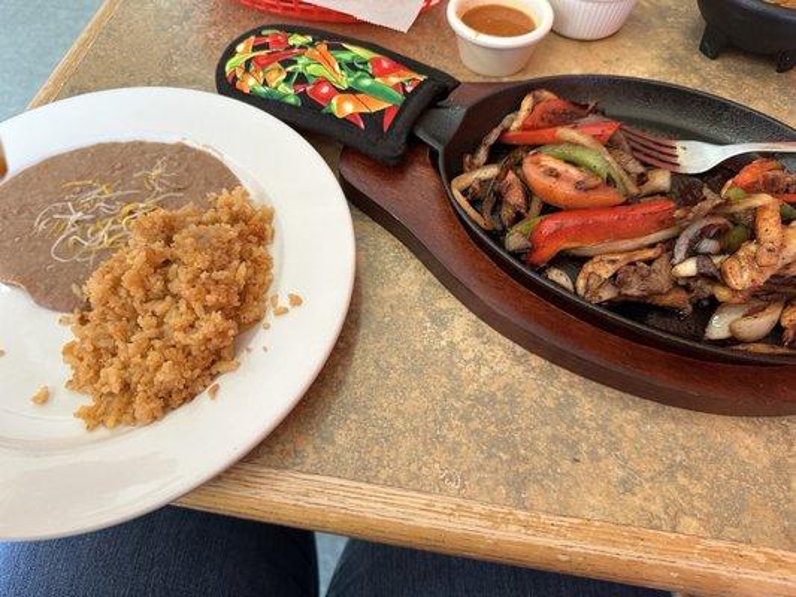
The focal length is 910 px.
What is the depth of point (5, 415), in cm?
47.2
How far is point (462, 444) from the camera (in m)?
0.471
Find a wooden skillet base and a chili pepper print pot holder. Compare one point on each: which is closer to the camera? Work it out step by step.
Wooden skillet base: at (542, 318), depth ≈ 49.4 cm
Chili pepper print pot holder: at (332, 85), depth ≈ 57.9 cm
Depths: 49.4 < 57.9
Closer: wooden skillet base
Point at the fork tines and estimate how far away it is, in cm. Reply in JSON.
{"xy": [651, 148], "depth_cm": 55.6}
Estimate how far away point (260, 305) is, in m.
0.495
